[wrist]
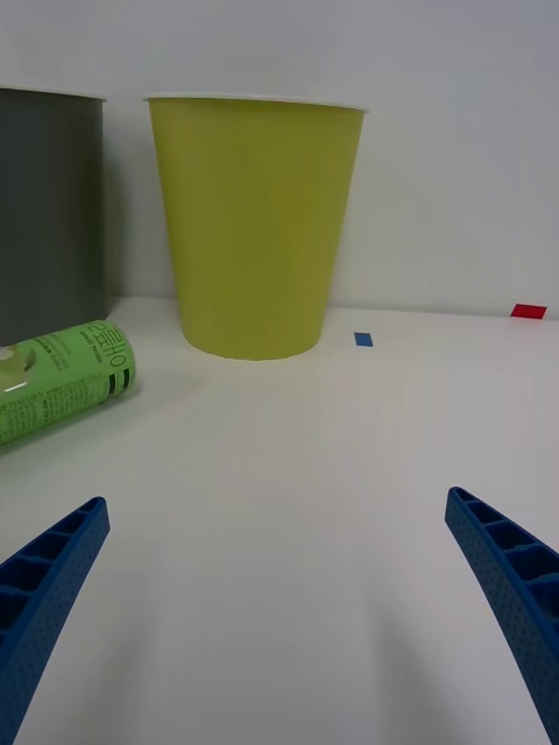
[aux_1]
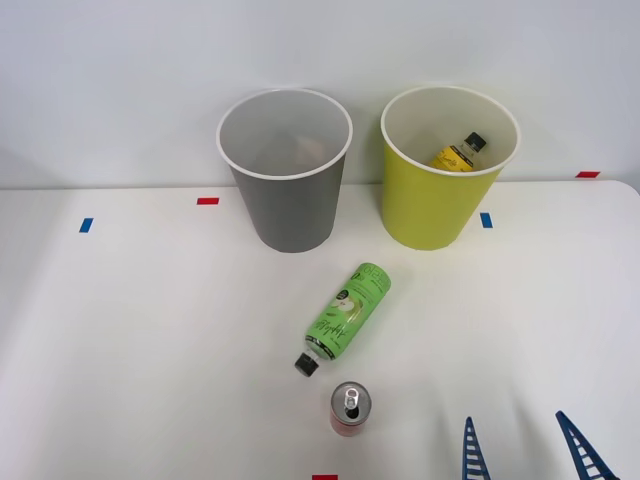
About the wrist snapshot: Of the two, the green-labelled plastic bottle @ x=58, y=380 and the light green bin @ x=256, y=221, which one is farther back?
the light green bin

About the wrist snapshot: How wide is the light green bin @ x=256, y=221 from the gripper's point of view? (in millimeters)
roughly 168 mm

